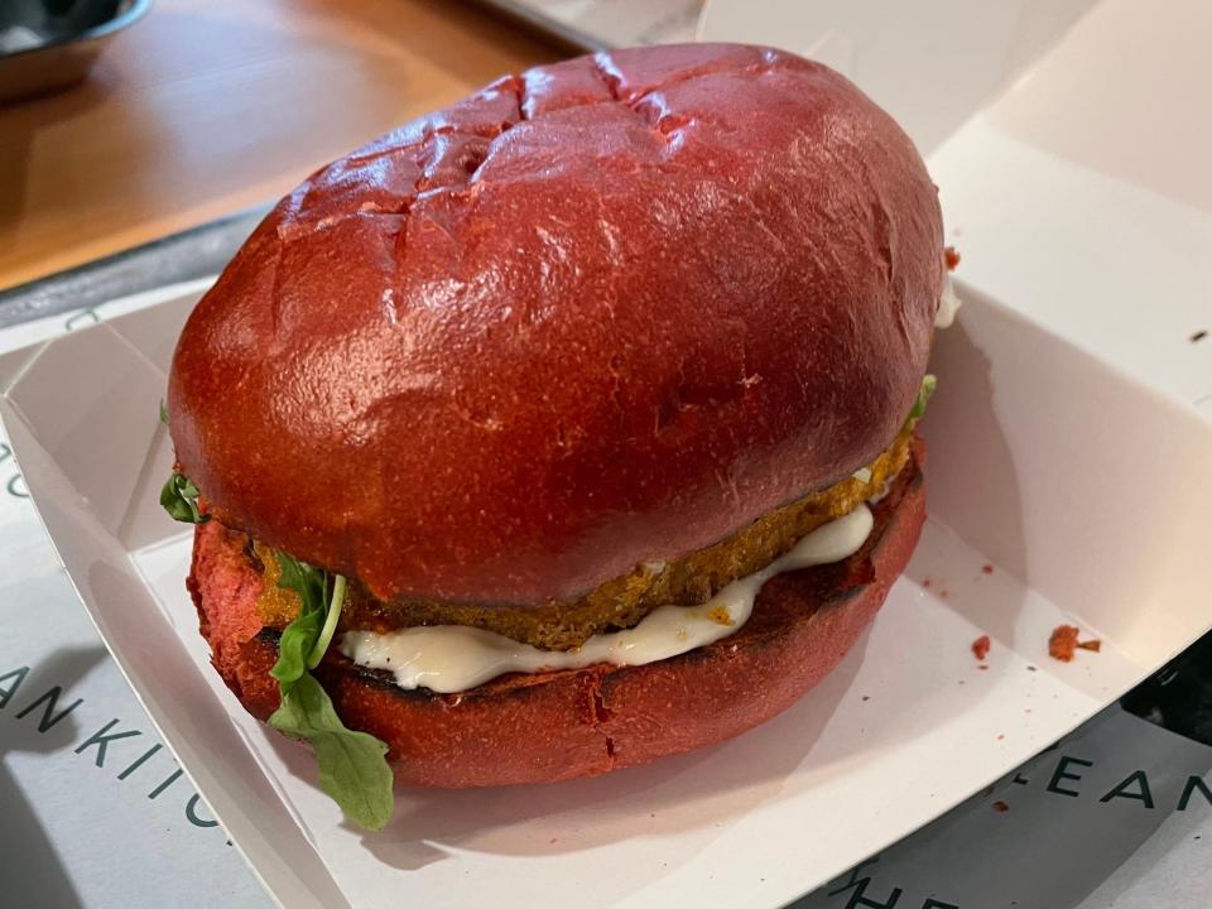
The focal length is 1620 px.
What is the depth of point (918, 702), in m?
0.259
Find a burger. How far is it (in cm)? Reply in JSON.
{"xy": [566, 423], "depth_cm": 20.5}
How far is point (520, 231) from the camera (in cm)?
21.2
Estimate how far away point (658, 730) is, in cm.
23.3
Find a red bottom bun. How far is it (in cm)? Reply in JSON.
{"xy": [592, 695], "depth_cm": 22.7}
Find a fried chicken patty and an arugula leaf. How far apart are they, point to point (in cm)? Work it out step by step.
Fried chicken patty: pixel (616, 590), depth ≈ 22.7 cm
Arugula leaf: pixel (314, 706), depth ≈ 22.4 cm
Gap in the image plane ≈ 4.5 cm
Depth gap = 22.7 - 22.4 = 0.3 cm
Distance = sqrt(gap in the image plane^2 + depth gap^2) = sqrt(4.5^2 + 0.3^2) = 4.5 cm
